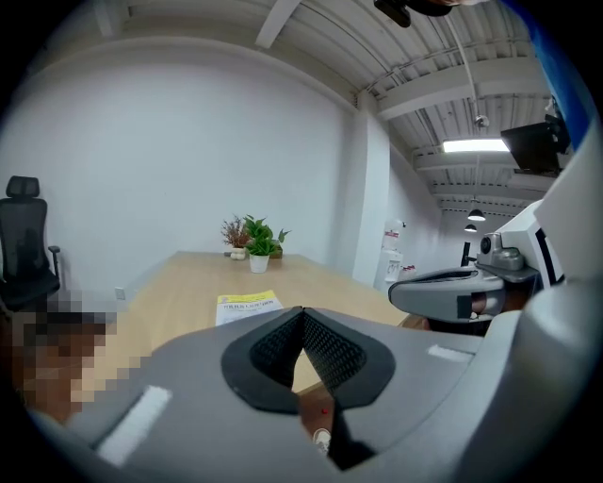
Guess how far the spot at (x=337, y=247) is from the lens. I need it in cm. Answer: Roughly 160.6 cm.
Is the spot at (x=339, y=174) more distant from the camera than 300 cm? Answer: No.
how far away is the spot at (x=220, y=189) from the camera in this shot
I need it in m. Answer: Roughly 0.927 m.
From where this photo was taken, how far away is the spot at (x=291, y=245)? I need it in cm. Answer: Roughly 129.2 cm.
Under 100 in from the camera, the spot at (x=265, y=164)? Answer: Yes.
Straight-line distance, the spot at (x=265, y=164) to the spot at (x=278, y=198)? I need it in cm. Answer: Roughly 30.2 cm.
